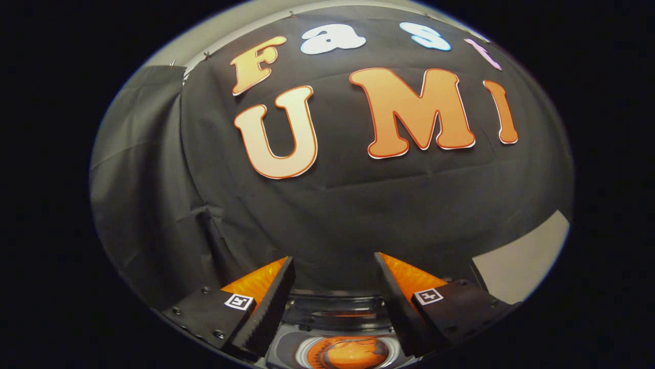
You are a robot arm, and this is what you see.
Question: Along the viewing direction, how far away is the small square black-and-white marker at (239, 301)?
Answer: It's 6.2 centimeters away.

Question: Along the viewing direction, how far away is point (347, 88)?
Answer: It's 41.8 centimeters away.

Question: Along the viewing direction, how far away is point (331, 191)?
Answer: It's 53.7 centimeters away.

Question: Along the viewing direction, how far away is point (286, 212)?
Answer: It's 61.2 centimeters away.

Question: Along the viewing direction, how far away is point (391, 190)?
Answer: It's 49.3 centimeters away.

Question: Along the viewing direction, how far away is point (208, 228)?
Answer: It's 56.0 centimeters away.

